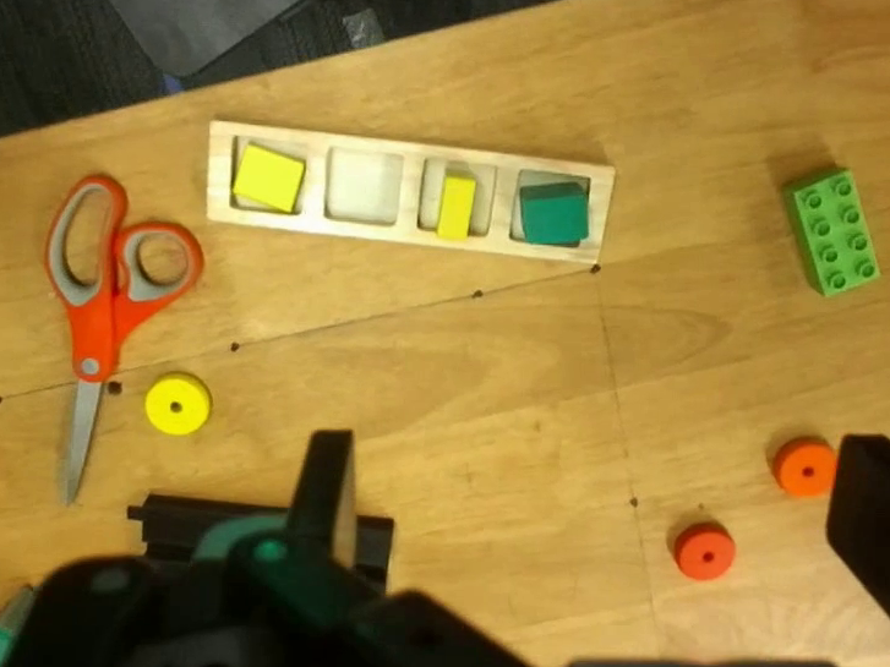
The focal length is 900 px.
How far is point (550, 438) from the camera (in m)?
0.55
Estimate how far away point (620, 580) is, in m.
0.58
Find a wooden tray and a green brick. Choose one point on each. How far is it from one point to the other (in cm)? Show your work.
Wooden tray: at (400, 229), depth ≈ 48.8 cm
Green brick: at (833, 231), depth ≈ 48.6 cm
Gap across the image ≈ 23.4 cm
Depth gap = 48.8 − 48.6 = 0.2 cm
Distance = √(gap across the image² + depth gap²) = √(23.4² + 0.2²) = 23.4 cm
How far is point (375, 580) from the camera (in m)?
0.56
